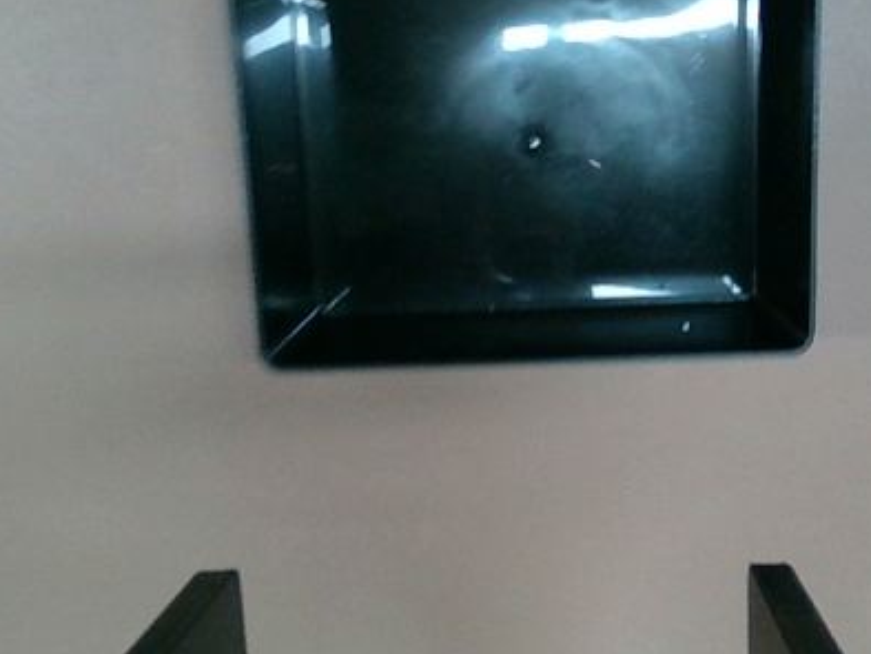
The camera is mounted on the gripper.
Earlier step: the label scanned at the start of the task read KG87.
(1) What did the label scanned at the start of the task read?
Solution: It read KG87.
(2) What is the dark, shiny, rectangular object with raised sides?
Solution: It is an empty open tray or shallow bin that looks like plastic.
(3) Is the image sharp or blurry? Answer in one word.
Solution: Blurry
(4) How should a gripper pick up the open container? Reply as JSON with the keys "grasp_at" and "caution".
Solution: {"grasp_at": "one side wall, at the rim", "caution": "grip gently and keep it level, as the smooth surface may slip"}
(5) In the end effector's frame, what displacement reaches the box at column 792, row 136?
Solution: 15.7 centimeters to the right, then 9.8 centimeters up, then 36.1 centimeters forward
